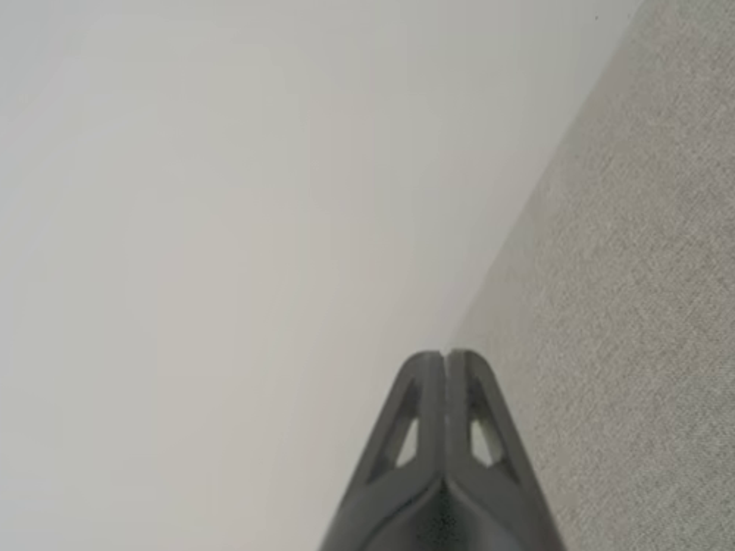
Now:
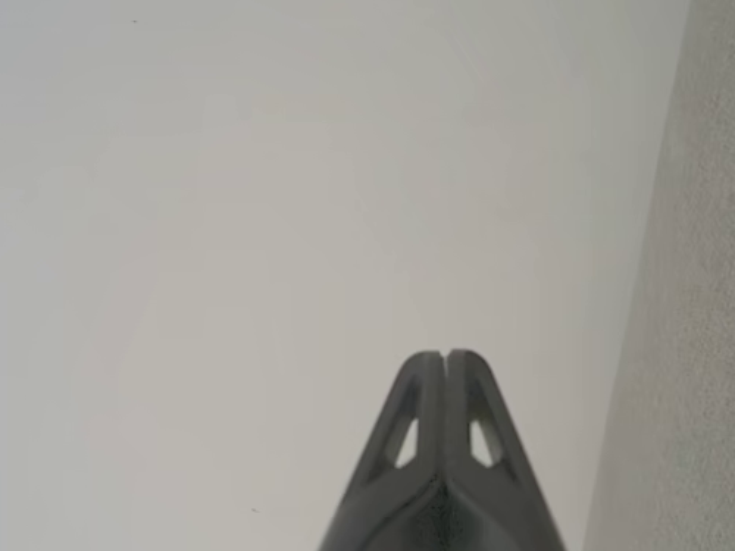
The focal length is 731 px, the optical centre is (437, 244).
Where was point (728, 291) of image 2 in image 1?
[567, 330]
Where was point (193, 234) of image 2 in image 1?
[44, 108]
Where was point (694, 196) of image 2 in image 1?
[561, 237]
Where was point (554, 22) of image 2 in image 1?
[476, 33]
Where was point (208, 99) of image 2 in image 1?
out of view
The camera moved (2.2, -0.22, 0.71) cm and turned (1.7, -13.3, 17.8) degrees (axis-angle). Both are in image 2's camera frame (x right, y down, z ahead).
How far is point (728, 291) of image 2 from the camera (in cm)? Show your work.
Match in image 1: (567, 330)
Lens distortion: small
Corrected for the turn = (567, 330) rotated by (-1.7, 13.3, -17.8) degrees = (777, 284)
Parallax in x = 777 - 728 = 49 px
Pixels from centre = 777 - 437 = 340 px
Depth = (focal length * move right - pixels from centre * move ahead) / parallax = (731 * 2.2 - 340 * 0.71) / 49 = (1608.2 - 241.4) / 49 = 1366.8 / 49 = 27.9 cm
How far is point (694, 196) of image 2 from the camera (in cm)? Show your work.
Match in image 1: (561, 237)
Lens distortion: small
Corrected for the turn = (561, 237) rotated by (-1.7, 13.3, -17.8) degrees = (738, 191)
Parallax in x = 738 - 694 = 44 px
Pixels from centre = 738 - 437 = 301 px
Depth = (focal length * move right - pixels from centre * move ahead) / parallax = (731 * 2.2 - 301 * 0.71) / 44 = (1608.2 - 213.71) / 44 = 1394.49 / 44 = 31.7 cm
